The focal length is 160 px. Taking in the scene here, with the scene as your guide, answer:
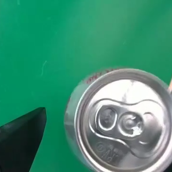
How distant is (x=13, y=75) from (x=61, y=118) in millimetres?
83

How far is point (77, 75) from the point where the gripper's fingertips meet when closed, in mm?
106

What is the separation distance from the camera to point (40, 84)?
0.202 metres

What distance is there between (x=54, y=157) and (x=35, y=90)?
0.087 m

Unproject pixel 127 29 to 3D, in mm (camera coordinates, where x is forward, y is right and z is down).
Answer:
(220, 59, -80)

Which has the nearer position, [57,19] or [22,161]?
[22,161]

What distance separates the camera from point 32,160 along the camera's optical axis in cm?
8.8

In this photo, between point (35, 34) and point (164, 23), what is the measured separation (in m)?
0.186

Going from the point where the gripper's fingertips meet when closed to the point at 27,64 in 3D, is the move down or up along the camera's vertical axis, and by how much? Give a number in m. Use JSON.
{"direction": "up", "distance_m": 0.049}

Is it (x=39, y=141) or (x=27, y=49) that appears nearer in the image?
(x=39, y=141)

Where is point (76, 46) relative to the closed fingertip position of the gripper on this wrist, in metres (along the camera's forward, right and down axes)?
(0.102, -0.026, -0.074)

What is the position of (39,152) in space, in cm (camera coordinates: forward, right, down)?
(19.3, -5.9, 8.3)

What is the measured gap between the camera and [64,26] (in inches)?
8.36

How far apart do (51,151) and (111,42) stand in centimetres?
16.5

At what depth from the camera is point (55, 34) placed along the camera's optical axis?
210 mm

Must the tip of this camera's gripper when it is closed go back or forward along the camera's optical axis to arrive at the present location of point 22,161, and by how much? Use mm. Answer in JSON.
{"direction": "back", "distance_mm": 31}

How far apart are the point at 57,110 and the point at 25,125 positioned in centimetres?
12.2

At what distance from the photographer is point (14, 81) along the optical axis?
0.199 meters

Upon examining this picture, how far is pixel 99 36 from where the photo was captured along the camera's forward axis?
0.215 m

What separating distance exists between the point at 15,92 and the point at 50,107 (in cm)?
4.8

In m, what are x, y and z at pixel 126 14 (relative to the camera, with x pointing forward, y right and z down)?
(0.223, 0.059, -0.103)

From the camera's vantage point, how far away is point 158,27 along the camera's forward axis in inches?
8.86

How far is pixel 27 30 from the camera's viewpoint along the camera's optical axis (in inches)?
8.16

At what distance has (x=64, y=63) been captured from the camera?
20.7cm

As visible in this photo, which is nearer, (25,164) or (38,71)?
(25,164)
